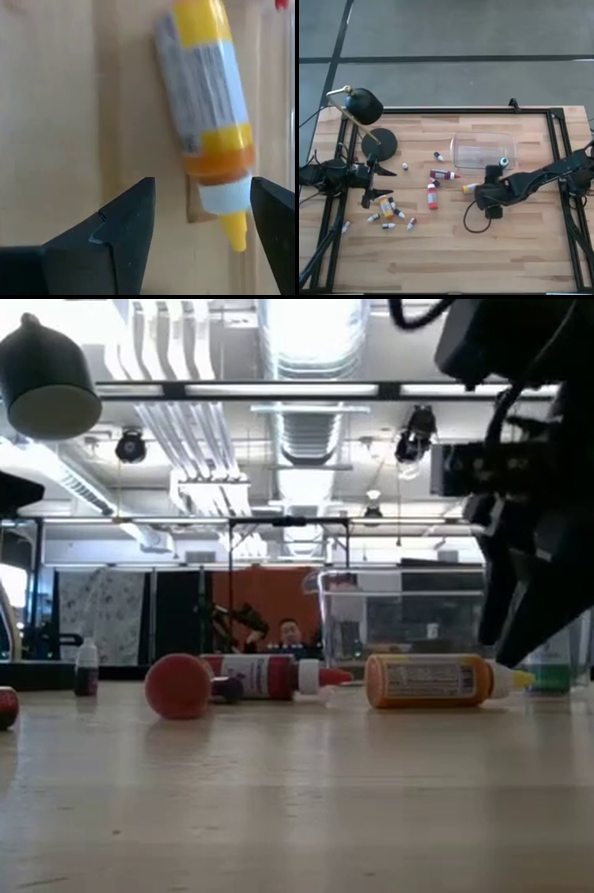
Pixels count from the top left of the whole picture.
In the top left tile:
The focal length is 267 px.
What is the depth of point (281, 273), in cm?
8.2
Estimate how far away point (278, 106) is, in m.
0.155
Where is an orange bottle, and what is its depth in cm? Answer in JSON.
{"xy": [205, 93], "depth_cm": 10.6}
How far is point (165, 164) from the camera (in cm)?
12.9
